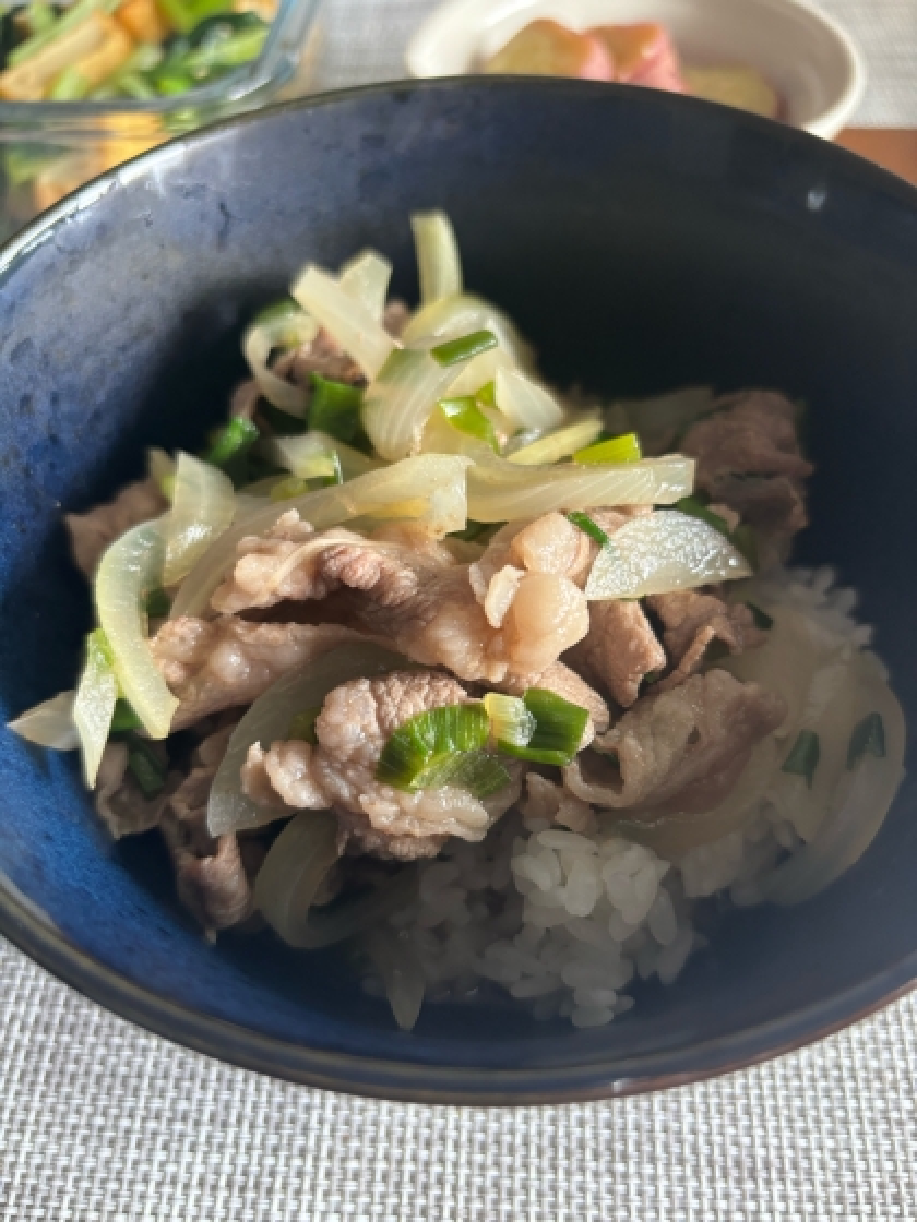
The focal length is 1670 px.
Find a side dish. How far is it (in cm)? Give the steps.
Pixel: (629, 64)
Opposite edges: (507, 42), (773, 90)
Apparent span = sqrt((773 - 507)^2 + (90 - 42)^2) = 270 px
Real span: about 6.6 cm
Depth = focal length * real span / apparent span = 1670 * 6.6 / 270 = 40.8 cm
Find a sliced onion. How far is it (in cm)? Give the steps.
Pixel: (337, 507)
Opposite edges: (175, 596), (487, 450)
Apparent span = sqrt((487 - 175)^2 + (596 - 450)^2) = 344 px
Real span: about 5.6 cm
Depth = focal length * real span / apparent span = 1670 * 5.6 / 344 = 27.2 cm
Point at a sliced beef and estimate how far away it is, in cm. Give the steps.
Pixel: (409, 601)
Opposite edges: (239, 557), (579, 636)
Apparent span = sqrt((579 - 239)^2 + (636 - 557)^2) = 349 px
Real span: about 5.4 cm
Depth = focal length * real span / apparent span = 1670 * 5.4 / 349 = 25.8 cm
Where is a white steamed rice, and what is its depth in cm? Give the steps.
Pixel: (592, 882)
Opposite edges: (370, 991), (867, 642)
Apparent span = sqrt((867 - 370)^2 + (991 - 642)^2) = 607 px
Real span: about 9.8 cm
Depth = focal length * real span / apparent span = 1670 * 9.8 / 607 = 27.0 cm
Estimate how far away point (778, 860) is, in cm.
27.0
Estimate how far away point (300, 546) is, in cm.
25.9
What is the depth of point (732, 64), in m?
0.43
